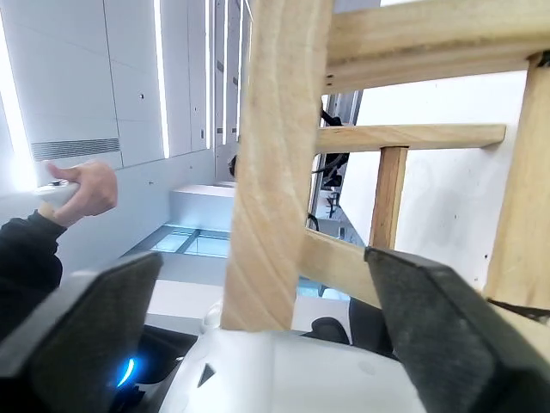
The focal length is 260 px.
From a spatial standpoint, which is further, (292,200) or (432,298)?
(292,200)

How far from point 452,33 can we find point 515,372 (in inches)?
4.89

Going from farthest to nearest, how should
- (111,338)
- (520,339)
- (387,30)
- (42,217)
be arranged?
(42,217)
(387,30)
(111,338)
(520,339)

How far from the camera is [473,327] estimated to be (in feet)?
0.173

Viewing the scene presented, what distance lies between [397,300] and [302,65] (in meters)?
0.085

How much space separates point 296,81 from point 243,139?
0.028 m

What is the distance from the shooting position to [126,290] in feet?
0.251

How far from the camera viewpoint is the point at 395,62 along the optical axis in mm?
111

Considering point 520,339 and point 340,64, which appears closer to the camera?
point 520,339

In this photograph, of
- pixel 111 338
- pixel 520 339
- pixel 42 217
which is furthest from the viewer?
pixel 42 217

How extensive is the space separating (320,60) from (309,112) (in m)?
0.018

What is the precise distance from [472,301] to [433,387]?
0.023 meters

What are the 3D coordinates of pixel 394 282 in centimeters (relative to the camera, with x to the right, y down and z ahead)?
(3.7, 1.7, 8.1)

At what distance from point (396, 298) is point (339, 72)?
0.101 m

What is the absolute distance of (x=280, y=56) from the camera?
9.3 cm

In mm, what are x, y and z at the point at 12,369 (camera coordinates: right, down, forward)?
(-46, 26, 45)

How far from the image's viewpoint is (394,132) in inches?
8.78

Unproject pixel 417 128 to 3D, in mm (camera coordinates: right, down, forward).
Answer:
(123, -83, 222)

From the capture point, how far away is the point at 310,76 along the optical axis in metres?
0.093

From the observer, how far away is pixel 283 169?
0.307 ft

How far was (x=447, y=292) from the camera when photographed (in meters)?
0.061

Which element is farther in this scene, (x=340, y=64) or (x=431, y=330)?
(x=340, y=64)

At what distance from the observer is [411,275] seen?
0.073m
